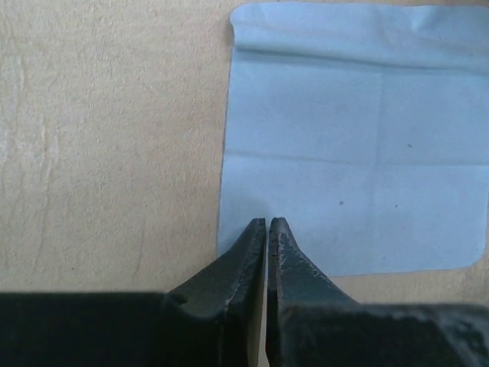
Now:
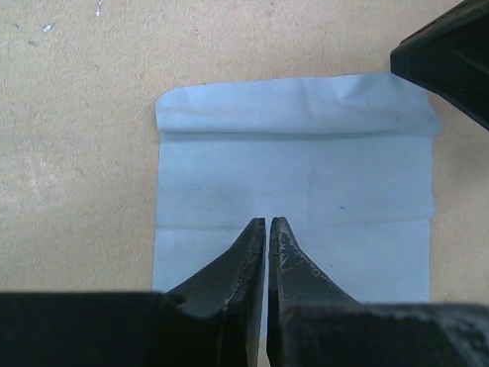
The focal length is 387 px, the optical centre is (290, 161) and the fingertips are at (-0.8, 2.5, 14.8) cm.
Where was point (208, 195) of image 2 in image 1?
[279, 122]
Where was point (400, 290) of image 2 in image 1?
[458, 235]
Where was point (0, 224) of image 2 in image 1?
[62, 138]
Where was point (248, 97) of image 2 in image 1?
[325, 19]
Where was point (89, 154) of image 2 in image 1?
[157, 68]
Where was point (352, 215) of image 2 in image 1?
[419, 154]
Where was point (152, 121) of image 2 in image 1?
[223, 36]
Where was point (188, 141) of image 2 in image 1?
[260, 62]
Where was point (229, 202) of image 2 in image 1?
[299, 131]
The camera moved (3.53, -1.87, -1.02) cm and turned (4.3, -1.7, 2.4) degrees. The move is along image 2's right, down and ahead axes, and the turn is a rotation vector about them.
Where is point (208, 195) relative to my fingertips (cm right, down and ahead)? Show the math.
In image 1: (279, 122)
Lens distortion: small
Without the rotation = (279, 122) rotated by (-4.3, 1.7, -2.4) degrees = (290, 151)
Disparity in x = 290 - 208 = 82 px
Pixels from centre = 290 - 290 = 0 px
Depth = (focal length * move right - pixels from centre * move ahead) / disparity = (387 * 3.53 - 0 * (-1.02)) / 82 = (1366.11 - 0) / 82 = 1366.11 / 82 = 16.7 cm
Right of the camera = (x - centre x) * depth / focal length = (208 - 290) * 16.7 / 387 = -3.5 cm
Down from the camera = (y - centre y) * depth / focal length = (195 - 161) * 16.7 / 387 = 1.5 cm
From the fingertips = (right, down, depth) - fingertips = (-3.5, 1.5, 16.7) - (-0.8, 2.5, 14.8) = (-2.7, -1.0, 1.9) cm
If I closed now, would that point be between the fingertips? no
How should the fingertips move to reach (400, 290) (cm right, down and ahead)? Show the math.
In image 1: (458, 235)
Lens distortion: small
Without the rotation = (458, 235) rotated by (-4.3, 1.7, -2.4) degrees = (478, 259)
Disparity in x = 478 - 400 = 78 px
Pixels from centre = 478 - 290 = 188 px
Depth = (focal length * move right - pixels from centre * move ahead) / disparity = (387 * 3.53 - 188 * (-1.02)) / 78 = (1366.11 - (-191.76)) / 78 = 1557.87 / 78 = 20.0 cm
Right of the camera = (x - centre x) * depth / focal length = (400 - 290) * 20.0 / 387 = 5.7 cm
Down from the camera = (y - centre y) * depth / focal length = (290 - 161) * 20.0 / 387 = 6.7 cm
From the fingertips = (right, down, depth) - fingertips = (5.7, 6.7, 20.0) - (-0.8, 2.5, 14.8) = (6.5, 4.2, 5.2) cm
If I closed now, would that point be between the fingertips? no
